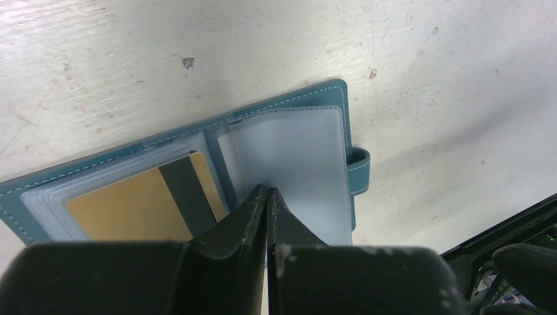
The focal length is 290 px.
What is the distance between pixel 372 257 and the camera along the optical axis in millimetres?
32

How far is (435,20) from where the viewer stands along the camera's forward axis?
15.0 cm

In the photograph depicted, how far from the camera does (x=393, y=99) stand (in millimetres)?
163

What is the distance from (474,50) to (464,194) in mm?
123

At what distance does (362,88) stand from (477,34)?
0.270 feet

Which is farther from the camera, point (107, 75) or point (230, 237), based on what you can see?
point (107, 75)

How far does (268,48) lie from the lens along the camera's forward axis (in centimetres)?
12.4

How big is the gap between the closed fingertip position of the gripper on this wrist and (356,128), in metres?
0.06

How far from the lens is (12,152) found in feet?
0.35

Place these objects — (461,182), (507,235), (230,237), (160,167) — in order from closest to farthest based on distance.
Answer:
(230,237)
(160,167)
(461,182)
(507,235)

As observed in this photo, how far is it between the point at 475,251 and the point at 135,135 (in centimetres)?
33.3

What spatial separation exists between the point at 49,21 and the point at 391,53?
14.7 cm

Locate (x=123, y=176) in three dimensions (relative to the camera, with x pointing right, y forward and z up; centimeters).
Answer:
(-6.5, 12.0, -0.7)

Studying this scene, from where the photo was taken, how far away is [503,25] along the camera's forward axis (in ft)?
0.56

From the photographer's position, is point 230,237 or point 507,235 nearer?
point 230,237

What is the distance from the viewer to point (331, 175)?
5.89 inches

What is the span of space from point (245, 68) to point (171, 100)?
3.5cm

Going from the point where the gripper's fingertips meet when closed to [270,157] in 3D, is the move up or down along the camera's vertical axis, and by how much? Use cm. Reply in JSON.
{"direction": "up", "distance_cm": 1.9}

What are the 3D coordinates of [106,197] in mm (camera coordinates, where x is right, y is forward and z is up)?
(-73, 120, -16)

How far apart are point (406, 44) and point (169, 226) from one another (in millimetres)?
154

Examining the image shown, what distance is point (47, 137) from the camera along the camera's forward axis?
10.8cm

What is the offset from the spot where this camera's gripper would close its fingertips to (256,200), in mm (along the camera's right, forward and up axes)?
(-3, -31, 0)

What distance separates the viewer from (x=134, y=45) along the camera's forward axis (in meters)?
0.10

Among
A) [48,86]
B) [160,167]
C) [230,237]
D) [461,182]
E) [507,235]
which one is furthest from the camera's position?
[507,235]

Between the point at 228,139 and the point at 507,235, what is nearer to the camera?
the point at 228,139

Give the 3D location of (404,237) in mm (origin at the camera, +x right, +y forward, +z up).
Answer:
(104, 231, -62)

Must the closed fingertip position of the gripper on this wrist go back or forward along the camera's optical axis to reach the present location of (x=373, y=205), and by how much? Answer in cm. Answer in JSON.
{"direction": "forward", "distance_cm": 4.9}
